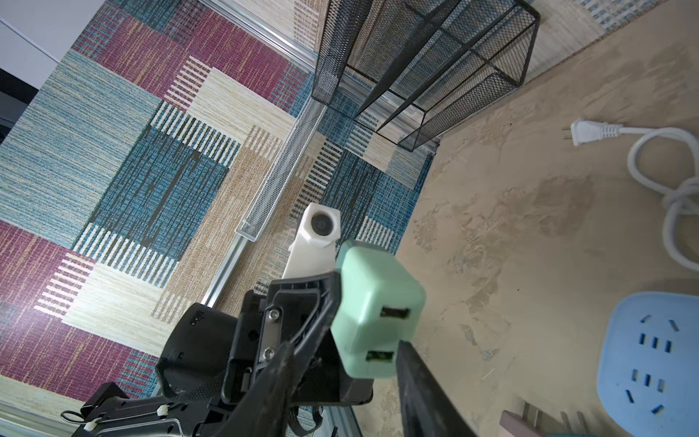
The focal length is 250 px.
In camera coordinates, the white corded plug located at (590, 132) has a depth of 29.6 cm.
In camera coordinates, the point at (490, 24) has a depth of 41.5 cm.
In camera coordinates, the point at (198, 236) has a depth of 63.3 cm.
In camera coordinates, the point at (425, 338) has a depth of 42.8 cm.
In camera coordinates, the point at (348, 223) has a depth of 73.0 cm.
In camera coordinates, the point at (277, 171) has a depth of 64.4 cm.
